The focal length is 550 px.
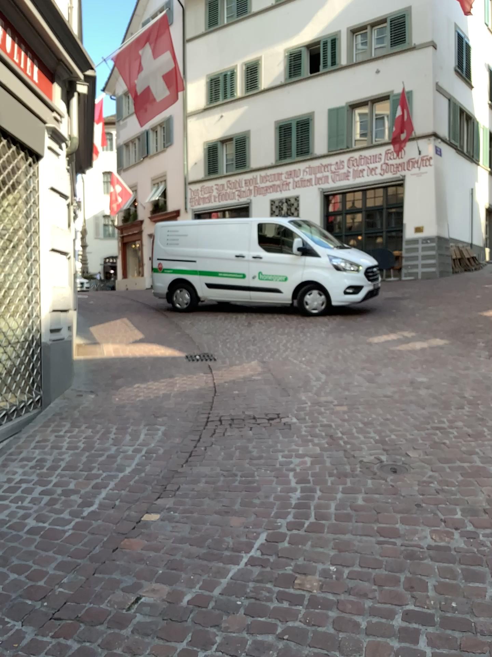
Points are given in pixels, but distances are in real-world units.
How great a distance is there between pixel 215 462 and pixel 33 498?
43.0 inches

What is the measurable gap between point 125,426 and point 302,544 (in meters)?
2.11

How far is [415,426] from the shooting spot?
13.0 ft

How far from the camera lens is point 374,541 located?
2.48m

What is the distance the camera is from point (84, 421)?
14.2 ft

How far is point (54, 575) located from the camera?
7.93ft

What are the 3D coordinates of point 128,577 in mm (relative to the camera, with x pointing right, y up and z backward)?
(-511, -1076, -2365)

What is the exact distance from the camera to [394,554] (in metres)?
2.37

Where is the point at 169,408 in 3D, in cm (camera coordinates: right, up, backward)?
(-66, -69, -470)

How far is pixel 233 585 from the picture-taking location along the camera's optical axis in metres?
2.25

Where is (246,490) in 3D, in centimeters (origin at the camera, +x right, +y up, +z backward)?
(-1, -92, -309)

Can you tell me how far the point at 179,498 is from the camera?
10.0 feet

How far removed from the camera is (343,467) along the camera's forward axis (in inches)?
131

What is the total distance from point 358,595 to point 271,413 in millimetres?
2401

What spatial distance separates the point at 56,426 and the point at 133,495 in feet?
4.51

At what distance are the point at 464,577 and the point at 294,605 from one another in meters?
0.69

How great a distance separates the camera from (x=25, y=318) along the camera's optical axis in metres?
4.53
